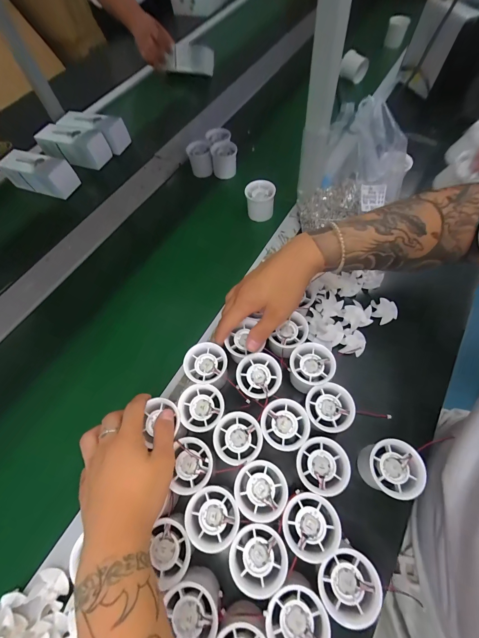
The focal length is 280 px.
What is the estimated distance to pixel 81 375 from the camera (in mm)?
691

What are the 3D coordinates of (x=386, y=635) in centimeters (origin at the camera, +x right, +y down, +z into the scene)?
(19.6, 42.2, 36.7)

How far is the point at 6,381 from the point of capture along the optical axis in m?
0.614

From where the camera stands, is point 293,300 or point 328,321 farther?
point 328,321

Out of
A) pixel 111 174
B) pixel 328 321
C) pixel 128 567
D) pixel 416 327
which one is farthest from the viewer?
pixel 111 174

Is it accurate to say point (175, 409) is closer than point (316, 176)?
Yes

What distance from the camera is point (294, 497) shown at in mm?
296

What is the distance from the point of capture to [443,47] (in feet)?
1.809

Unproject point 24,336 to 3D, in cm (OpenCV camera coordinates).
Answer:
(-50.0, 4.1, 64.1)

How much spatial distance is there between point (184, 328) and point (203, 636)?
55.3cm

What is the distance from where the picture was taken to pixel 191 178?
634 mm

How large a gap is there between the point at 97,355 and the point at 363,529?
658mm

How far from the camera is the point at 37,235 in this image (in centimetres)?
97.2

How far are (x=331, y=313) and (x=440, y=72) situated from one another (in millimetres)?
676

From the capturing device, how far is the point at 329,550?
0.898 ft

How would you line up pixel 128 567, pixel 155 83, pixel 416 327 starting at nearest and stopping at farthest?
pixel 128 567 < pixel 416 327 < pixel 155 83

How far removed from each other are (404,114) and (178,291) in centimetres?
76.4

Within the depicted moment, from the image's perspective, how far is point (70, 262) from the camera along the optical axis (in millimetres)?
561

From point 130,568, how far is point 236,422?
16.0 centimetres

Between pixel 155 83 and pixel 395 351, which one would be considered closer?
pixel 395 351

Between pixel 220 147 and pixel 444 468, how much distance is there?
0.664 meters

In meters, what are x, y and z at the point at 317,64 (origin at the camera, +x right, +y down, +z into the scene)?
(0.138, -0.449, 0.485)

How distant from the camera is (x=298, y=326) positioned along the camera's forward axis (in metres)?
0.385
